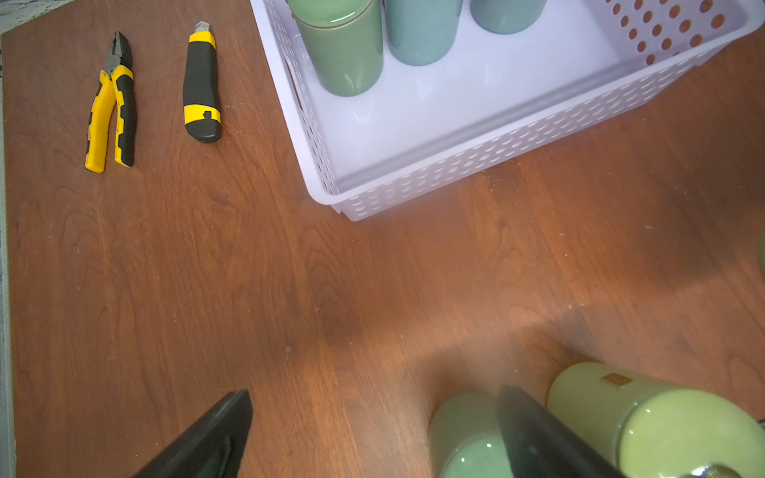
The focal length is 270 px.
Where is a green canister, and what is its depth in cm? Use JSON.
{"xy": [341, 25], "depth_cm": 22.5}
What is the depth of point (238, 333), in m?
0.27
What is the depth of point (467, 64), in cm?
29.1
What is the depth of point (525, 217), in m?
0.26
